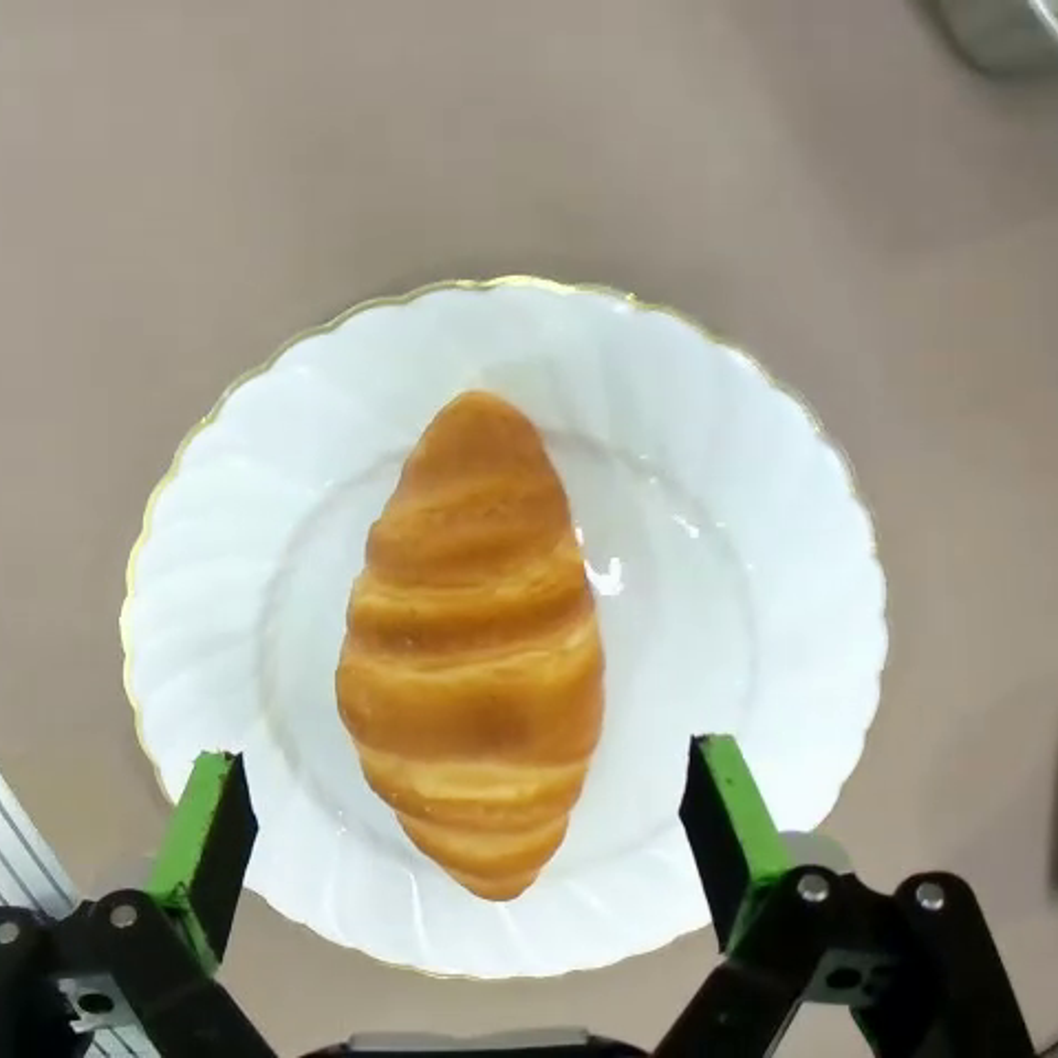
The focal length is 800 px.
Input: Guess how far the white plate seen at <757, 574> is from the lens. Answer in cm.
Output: Approx. 20.9 centimetres
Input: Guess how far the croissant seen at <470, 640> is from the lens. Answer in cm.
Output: Approx. 18.1 centimetres
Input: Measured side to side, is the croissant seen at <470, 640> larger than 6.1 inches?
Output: No
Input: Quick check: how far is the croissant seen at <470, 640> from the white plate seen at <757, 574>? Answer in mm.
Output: Approx. 88 millimetres
